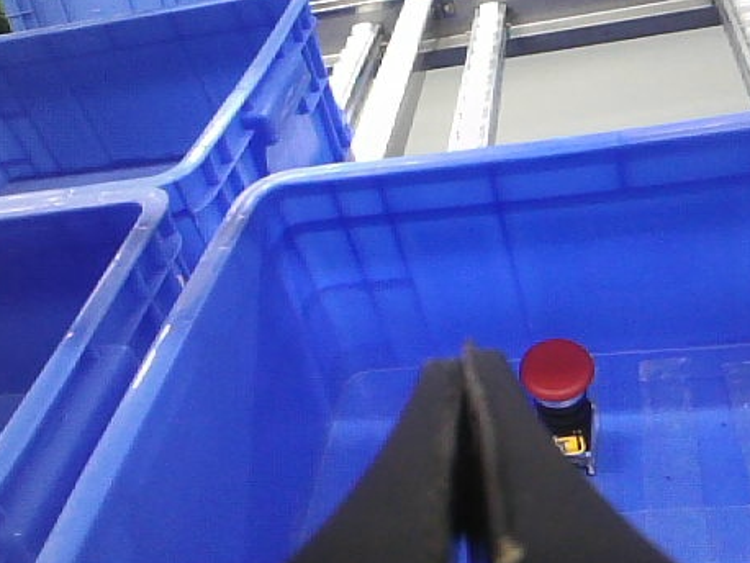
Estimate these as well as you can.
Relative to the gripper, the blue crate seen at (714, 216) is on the right.
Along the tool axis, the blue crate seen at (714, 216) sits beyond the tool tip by 12 in.
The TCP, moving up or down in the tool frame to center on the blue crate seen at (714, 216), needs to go 4 in down.
